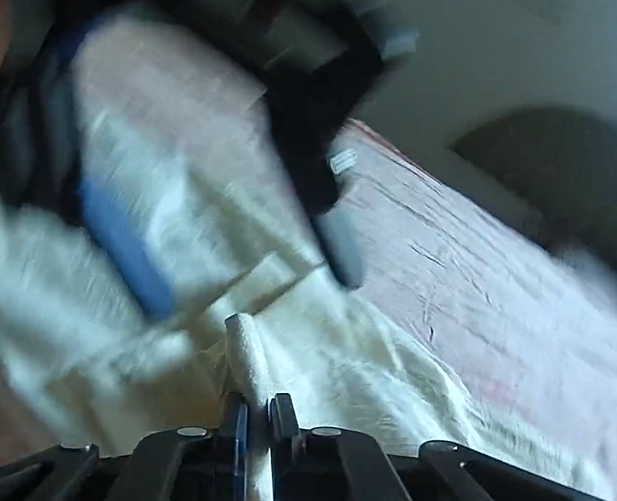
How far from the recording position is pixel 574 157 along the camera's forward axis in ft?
4.128

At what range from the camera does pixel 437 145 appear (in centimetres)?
143.9

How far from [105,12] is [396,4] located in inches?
58.89

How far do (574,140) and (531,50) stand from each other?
0.268m

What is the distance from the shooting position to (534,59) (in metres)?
1.285

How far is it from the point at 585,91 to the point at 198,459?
1462 mm

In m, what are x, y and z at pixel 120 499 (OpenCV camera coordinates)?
(-0.026, 0.035, 0.065)

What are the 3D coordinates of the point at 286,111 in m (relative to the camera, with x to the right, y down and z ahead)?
(-0.004, -0.031, 0.116)

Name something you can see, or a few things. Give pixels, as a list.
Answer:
- pants (403, 396)

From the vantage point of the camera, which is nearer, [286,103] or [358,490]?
[358,490]

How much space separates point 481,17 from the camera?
132.2cm

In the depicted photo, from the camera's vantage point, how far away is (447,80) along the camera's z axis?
1.397 meters

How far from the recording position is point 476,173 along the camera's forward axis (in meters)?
1.399

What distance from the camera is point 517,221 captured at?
4.438 feet

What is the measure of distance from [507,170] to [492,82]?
0.802 feet

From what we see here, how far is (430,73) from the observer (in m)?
1.413
